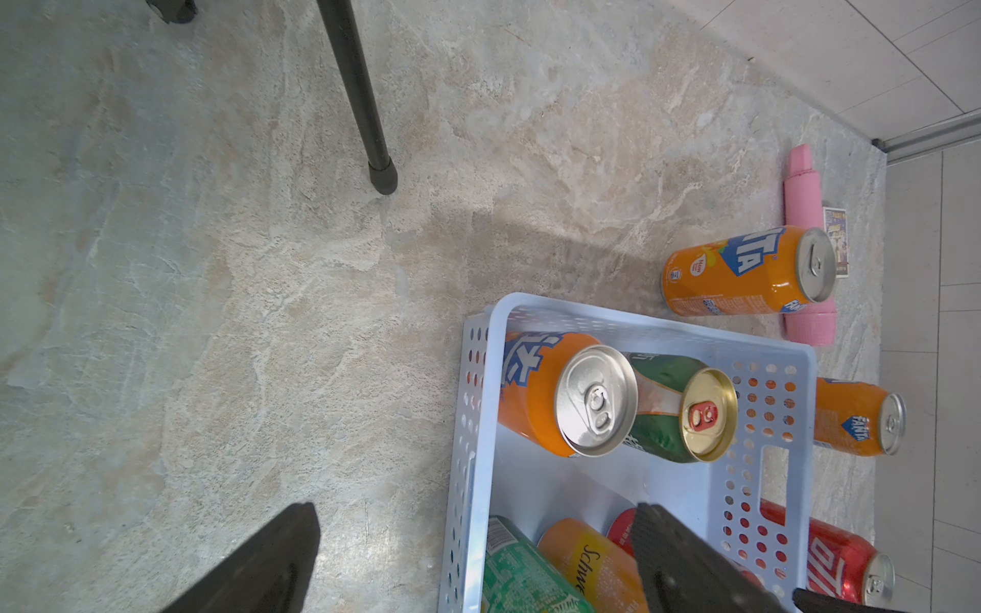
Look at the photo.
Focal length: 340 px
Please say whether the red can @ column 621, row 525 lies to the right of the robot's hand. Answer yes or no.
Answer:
Yes.
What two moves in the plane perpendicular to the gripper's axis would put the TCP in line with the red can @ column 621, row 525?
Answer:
13.4 centimeters to the right / 21.1 centimeters down.
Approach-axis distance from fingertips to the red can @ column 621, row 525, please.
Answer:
14.0 centimeters.
